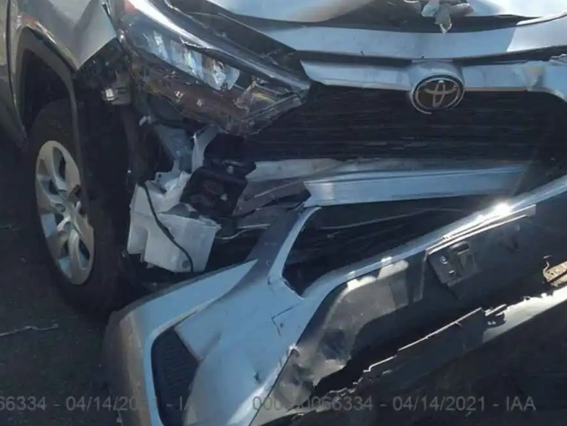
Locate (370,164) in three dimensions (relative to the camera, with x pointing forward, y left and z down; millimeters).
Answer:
(2870, -271, -151)

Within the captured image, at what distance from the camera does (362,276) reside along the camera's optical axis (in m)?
2.58

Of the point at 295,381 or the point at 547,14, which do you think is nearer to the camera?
the point at 295,381

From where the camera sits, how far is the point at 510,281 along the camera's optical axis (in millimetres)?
2742

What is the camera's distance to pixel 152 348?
264 centimetres

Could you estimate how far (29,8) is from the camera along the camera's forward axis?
139 inches

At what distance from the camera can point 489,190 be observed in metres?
3.01

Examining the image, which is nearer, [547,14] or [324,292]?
[324,292]

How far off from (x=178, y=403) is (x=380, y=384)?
1.84 ft

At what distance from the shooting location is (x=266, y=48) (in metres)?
2.72

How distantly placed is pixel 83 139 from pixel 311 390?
1261 mm

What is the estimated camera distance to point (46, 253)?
372cm

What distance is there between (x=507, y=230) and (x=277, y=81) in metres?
0.81

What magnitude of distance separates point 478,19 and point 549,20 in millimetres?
298

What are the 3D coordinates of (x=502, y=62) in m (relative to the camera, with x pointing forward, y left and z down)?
(2.90, -0.69, -0.47)

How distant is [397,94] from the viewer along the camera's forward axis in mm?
2796

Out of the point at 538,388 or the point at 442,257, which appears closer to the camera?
the point at 442,257

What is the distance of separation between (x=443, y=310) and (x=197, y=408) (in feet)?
2.45

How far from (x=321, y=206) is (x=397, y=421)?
2.14ft

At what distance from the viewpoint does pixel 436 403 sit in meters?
2.60

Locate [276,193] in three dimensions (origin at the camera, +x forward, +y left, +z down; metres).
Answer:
(2.79, 0.02, -0.06)
